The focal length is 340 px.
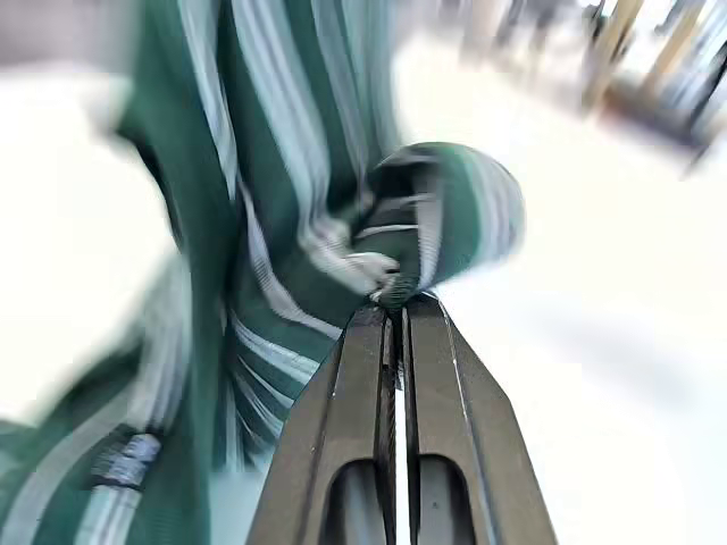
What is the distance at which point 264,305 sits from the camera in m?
0.109

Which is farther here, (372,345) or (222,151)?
(222,151)

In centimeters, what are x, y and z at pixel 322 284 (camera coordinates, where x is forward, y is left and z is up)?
(10.1, 1.5, 0.2)

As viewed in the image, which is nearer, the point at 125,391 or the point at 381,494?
the point at 381,494

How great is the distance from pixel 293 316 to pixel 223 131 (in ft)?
0.187

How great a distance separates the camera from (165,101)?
9.1cm

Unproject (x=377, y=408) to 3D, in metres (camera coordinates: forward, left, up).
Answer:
(0.060, -0.001, -0.020)

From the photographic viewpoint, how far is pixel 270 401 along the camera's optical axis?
118 mm

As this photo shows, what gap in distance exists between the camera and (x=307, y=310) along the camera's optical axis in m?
0.105

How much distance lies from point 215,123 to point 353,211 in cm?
4.6

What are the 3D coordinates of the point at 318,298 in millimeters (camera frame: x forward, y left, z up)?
(103, 17, -2)

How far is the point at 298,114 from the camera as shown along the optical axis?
0.334 feet

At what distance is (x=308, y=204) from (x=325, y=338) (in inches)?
1.65

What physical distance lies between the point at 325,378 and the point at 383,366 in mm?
12

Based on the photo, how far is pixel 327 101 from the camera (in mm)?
105

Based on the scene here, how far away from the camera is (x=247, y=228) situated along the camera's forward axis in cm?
10.8

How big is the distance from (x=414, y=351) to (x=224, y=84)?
8.8cm

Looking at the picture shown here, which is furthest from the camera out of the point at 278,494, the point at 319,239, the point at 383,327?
the point at 319,239

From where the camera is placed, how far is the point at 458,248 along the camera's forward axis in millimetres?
86

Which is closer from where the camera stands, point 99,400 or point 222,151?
point 222,151

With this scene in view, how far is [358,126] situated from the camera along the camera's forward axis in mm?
111

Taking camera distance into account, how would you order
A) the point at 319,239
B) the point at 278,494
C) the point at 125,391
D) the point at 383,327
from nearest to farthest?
the point at 278,494, the point at 383,327, the point at 319,239, the point at 125,391
